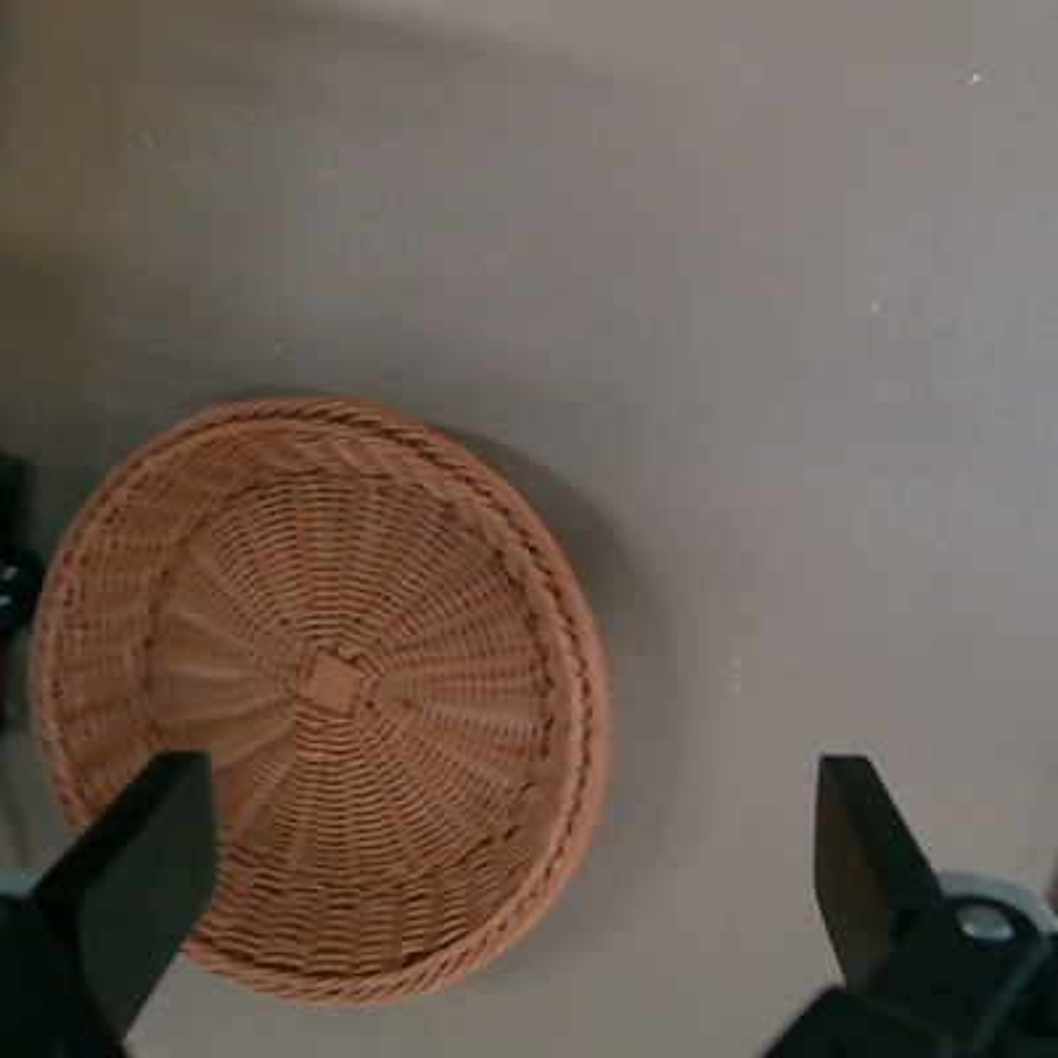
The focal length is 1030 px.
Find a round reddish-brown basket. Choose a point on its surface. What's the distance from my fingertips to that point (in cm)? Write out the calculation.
Where the fingertips would meet: pixel (523, 765), depth ≈ 16.3 cm
Round reddish-brown basket: pixel (302, 593), depth ≈ 52.1 cm
Ahead = object depth - fingertip depth = 52.1 - 16.3 = 35.8 cm
Right of the fingertips ≈ -13.9 cm
Down from the fingertips ≈ 2.7 cm
Straight-line distance = sqrt(ahead^2 + right^2 + down^2) = sqrt(35.8^2 + (-13.9)^2 + 2.7^2) = 38.5 cm
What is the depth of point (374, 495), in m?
0.51
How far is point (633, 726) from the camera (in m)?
0.51
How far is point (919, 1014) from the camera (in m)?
0.09
